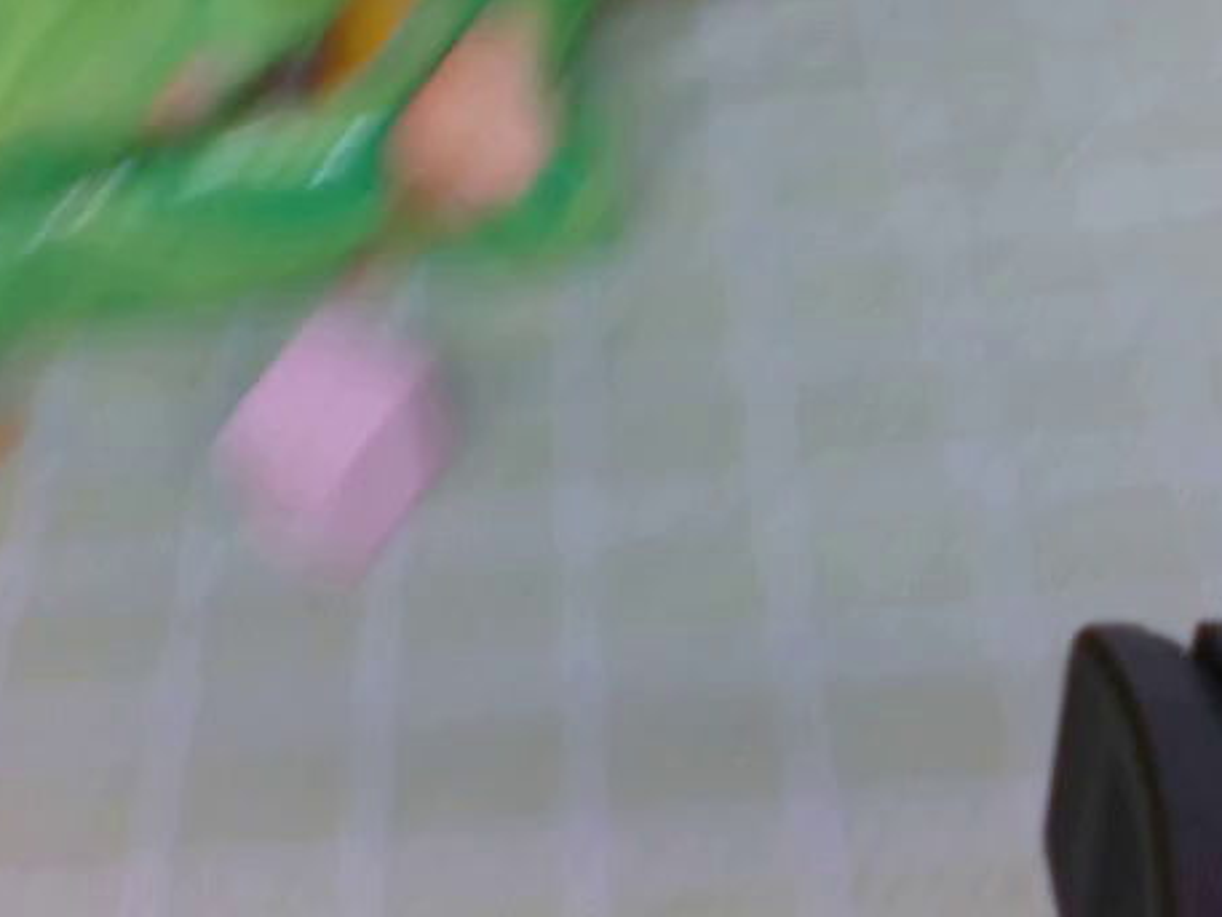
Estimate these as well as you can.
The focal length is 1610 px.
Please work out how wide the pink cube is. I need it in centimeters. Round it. 5 cm
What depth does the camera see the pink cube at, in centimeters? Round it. 37 cm
